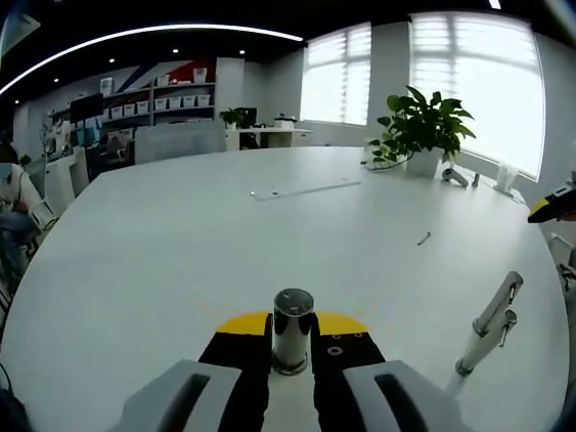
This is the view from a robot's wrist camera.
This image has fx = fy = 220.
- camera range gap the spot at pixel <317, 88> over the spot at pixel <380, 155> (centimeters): 276
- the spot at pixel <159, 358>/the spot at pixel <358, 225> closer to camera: spot at pixel <159, 358>
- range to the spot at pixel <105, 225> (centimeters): 27
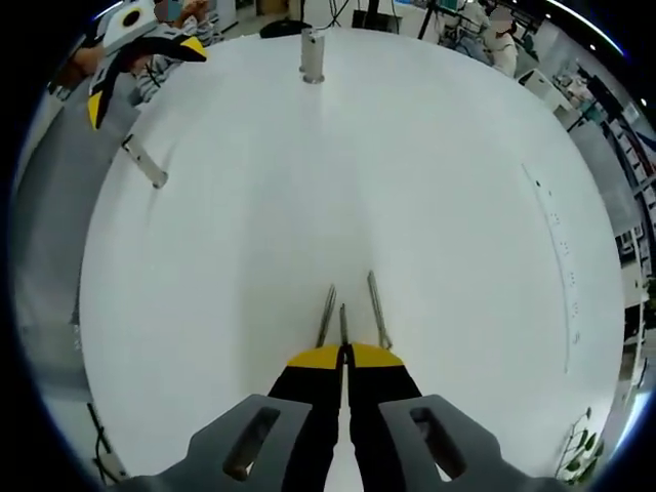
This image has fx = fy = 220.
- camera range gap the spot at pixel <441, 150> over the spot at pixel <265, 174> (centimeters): 3
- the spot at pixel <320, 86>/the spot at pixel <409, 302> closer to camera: spot at pixel <409, 302>
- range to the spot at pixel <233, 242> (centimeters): 14
